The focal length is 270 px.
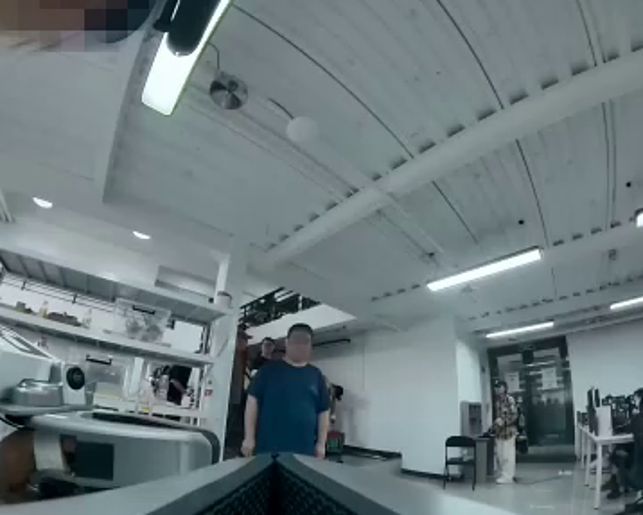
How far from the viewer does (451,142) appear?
1906 mm

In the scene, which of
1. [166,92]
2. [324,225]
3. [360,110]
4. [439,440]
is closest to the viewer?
[166,92]

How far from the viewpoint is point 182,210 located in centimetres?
265.0

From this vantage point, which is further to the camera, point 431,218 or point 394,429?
point 394,429

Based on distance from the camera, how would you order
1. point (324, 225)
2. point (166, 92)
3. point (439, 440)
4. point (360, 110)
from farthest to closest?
1. point (439, 440)
2. point (324, 225)
3. point (360, 110)
4. point (166, 92)

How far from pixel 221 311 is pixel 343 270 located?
6.436ft

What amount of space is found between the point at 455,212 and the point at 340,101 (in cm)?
155.7

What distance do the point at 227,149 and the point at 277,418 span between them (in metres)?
2.04

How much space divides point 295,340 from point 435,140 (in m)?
1.79

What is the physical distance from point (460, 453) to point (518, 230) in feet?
11.11

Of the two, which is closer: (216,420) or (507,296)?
(216,420)

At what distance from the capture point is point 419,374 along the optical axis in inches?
180.66

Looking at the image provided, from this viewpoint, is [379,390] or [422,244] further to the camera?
[379,390]

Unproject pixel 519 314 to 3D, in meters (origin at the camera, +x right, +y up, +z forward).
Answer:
(3.804, -0.893, 4.616)

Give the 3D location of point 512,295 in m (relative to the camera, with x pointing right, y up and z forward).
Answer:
(3.195, -0.475, 4.132)

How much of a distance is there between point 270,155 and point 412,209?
54.58 inches

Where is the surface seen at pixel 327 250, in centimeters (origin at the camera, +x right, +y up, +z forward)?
(7.6, 9.0, 331.2)

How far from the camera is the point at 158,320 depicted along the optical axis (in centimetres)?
180.4

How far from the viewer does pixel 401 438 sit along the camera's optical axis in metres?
4.16

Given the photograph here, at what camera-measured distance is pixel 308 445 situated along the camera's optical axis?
4.980ft

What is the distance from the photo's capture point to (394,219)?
2807 millimetres

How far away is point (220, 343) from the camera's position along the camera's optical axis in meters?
2.33

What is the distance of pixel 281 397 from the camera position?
1633mm
